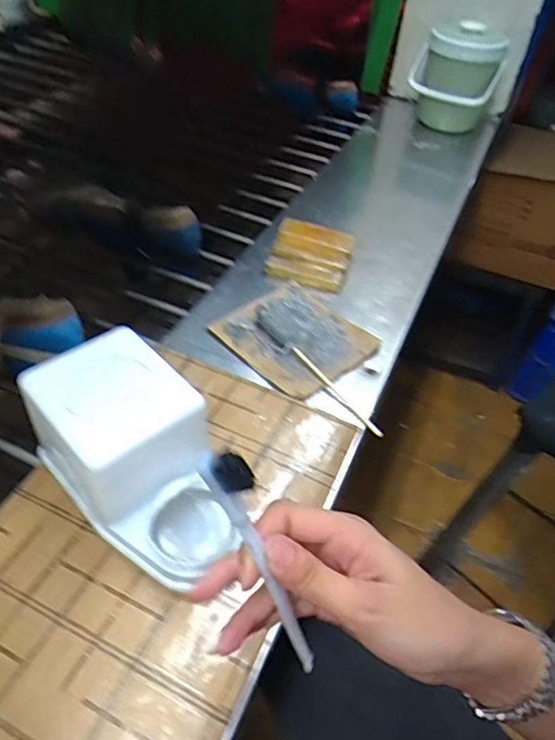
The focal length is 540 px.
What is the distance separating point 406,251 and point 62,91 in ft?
3.140

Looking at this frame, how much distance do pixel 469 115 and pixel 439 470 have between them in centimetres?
89.8

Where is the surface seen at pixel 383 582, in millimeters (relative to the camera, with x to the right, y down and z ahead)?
(54, 108, 277)

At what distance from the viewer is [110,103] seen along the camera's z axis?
1.256 metres

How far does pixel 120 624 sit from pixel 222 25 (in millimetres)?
1222

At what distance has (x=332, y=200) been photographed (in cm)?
92.6

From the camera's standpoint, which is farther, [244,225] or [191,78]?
[191,78]

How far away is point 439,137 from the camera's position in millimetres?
1082

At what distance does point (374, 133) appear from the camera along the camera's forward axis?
114.7 cm

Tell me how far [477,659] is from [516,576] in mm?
1157

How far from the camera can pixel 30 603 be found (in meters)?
0.387

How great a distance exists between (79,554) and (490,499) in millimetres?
1035

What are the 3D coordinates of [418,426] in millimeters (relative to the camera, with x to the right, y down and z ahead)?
(424, 168, 1635)

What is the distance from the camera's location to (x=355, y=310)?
0.667m

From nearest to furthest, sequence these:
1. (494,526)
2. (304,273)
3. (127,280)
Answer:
(304,273) → (127,280) → (494,526)

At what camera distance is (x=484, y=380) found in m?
1.739

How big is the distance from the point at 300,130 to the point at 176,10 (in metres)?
0.429

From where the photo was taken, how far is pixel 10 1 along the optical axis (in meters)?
1.390

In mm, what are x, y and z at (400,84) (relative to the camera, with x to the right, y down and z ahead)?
(267, -618, 1182)

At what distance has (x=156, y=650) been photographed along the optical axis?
1.222 ft

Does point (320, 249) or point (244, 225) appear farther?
point (244, 225)

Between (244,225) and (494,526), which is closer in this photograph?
(244,225)

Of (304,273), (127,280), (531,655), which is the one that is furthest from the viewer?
(127,280)
